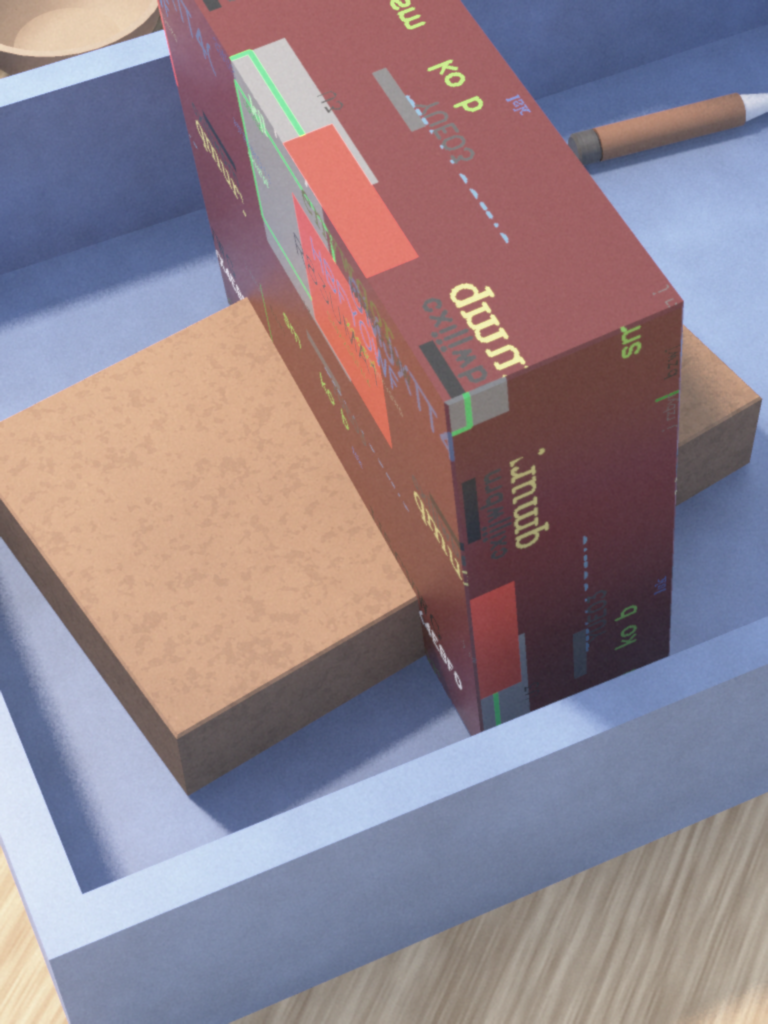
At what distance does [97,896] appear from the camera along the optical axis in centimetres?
48.9

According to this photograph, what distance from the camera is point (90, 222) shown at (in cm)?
71.3

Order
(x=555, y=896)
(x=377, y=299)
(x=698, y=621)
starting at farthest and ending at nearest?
(x=698, y=621) → (x=555, y=896) → (x=377, y=299)

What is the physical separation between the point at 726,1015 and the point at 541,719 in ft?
0.334

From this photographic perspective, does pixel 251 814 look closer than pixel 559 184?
No

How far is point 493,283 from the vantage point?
0.475m

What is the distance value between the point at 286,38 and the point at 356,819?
0.200m

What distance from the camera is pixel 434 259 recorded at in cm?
48.1

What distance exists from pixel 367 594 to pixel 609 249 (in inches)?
5.93

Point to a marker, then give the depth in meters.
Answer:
(666, 127), 0.737 meters

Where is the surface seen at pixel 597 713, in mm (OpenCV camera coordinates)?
(54, 51, 518)

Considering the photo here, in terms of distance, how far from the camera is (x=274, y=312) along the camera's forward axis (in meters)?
0.621

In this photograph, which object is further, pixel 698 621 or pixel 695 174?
pixel 695 174

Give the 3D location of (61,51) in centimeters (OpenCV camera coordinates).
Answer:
(-11.6, -16.6, 74.0)

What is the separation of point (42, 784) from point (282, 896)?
113 millimetres

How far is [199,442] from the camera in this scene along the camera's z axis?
623 millimetres

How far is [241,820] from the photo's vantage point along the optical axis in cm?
58.2

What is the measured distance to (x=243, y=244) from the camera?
0.624 m
